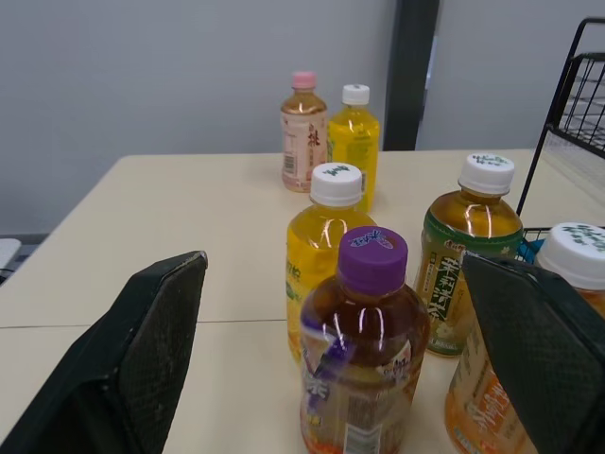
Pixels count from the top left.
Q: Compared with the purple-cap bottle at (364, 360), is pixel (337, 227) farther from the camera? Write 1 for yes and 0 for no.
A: 1
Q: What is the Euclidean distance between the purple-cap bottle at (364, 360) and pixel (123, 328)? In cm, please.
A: 11.7 cm
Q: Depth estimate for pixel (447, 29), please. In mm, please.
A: 683 mm
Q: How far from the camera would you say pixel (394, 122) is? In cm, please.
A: 77.0 cm
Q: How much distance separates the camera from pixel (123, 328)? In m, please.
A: 0.063 m
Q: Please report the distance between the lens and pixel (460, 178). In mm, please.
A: 236 mm
